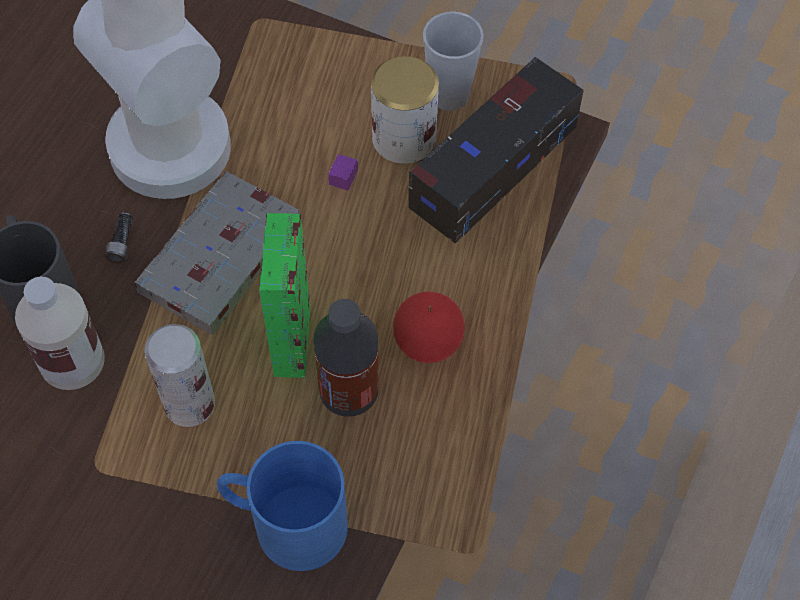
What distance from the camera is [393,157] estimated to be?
60.33 inches

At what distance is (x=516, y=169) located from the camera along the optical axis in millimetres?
1498

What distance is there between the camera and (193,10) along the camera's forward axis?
5.431 feet

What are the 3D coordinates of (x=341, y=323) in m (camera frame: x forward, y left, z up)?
(1.253, 0.055, -0.022)

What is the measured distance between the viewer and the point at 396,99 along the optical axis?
1.453m

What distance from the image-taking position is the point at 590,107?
7.974 ft

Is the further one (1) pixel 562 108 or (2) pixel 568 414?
(2) pixel 568 414

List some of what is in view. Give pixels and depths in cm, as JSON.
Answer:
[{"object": "box", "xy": [213, 254], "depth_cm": 145.7}]

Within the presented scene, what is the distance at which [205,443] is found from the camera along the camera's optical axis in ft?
4.513

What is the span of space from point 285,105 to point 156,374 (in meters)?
0.437

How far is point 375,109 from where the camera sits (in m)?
1.481

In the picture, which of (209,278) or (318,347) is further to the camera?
(209,278)

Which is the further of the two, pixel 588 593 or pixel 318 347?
pixel 588 593

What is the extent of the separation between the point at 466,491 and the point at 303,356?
215mm

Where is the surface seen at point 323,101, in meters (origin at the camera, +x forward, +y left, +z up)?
(1.588, 0.090, 0.235)

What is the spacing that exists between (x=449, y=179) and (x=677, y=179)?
1.009m

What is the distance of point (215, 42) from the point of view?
64.22 inches

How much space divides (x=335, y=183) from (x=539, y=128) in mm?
238
